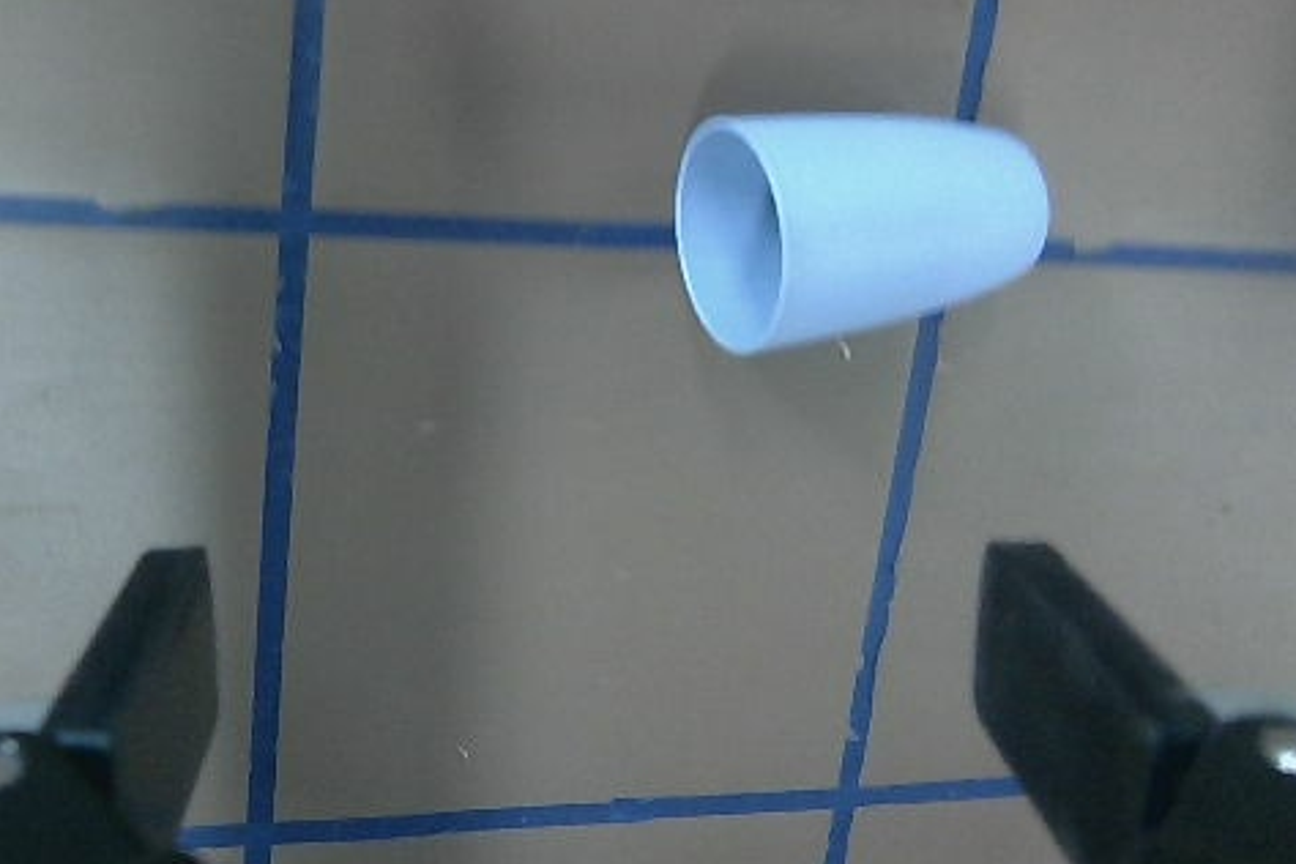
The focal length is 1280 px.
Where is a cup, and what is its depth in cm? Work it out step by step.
Position in the image: (821, 228)
Edge pixels: (676, 235), (1045, 235)
Size in the image = 1045 - 676 = 369 px
Real size ≈ 12.3 cm
Distance = focal length × real size / size in the image = 1280 × 12.3 / 369 = 42.7 cm
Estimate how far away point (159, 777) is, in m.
0.12
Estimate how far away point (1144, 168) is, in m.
0.49
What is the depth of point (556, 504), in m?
0.48
